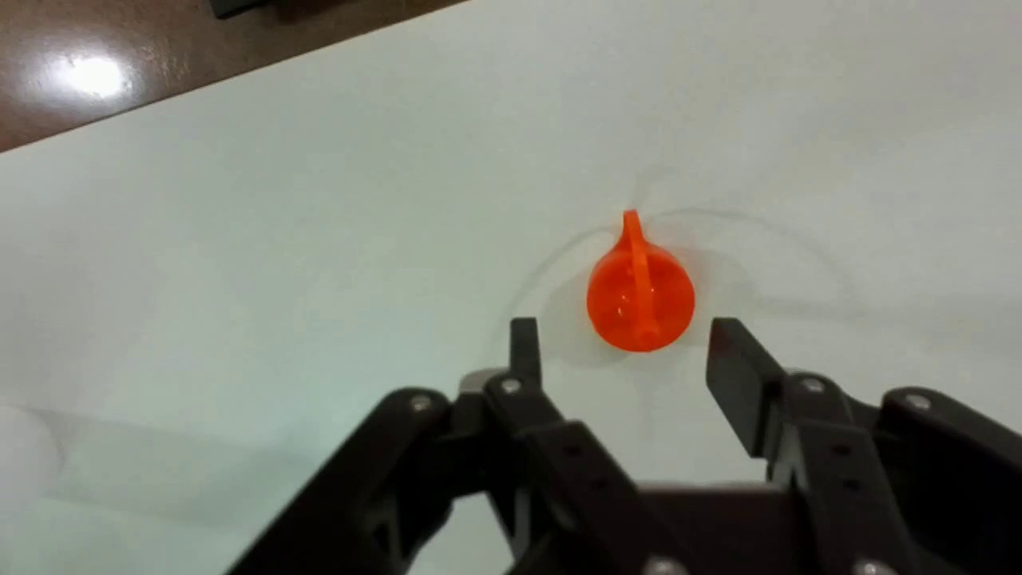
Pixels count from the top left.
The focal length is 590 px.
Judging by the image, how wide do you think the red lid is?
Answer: About 4.0 cm
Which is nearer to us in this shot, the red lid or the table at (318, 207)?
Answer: The red lid
